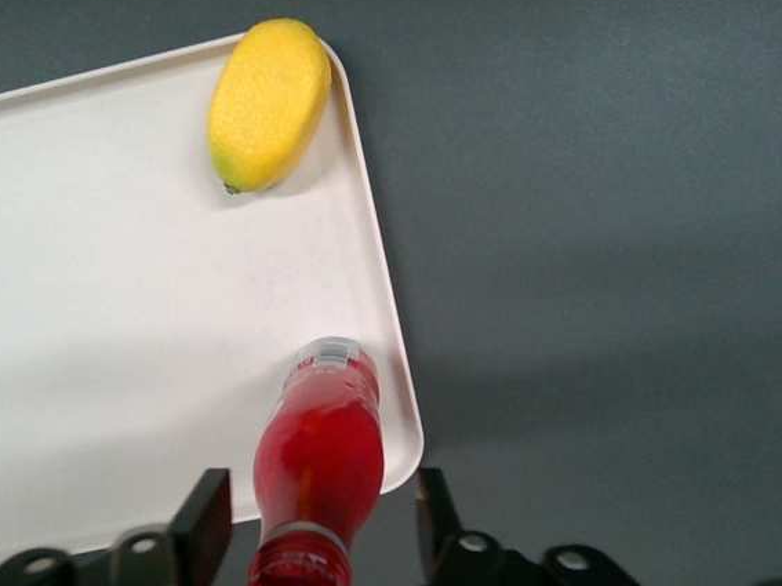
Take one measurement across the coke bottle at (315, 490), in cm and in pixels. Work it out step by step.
Real span ≈ 4.6 cm
Edges: (253, 486), (378, 495)
Span in pixels = √((378 − 253)² + (495 − 486)²) = 125 px
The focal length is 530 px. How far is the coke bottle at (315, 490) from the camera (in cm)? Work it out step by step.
Distance = focal length × real span ÷ span in pixels = 530 × 4.6 ÷ 125 = 19.5 cm
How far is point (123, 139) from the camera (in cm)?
28.9
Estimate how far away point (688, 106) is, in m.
0.284
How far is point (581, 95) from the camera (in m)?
0.284
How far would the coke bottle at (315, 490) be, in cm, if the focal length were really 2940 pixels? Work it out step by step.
Distance = focal length × real span ÷ span in pixels = 2940 × 4.6 ÷ 125 = 108.2 cm
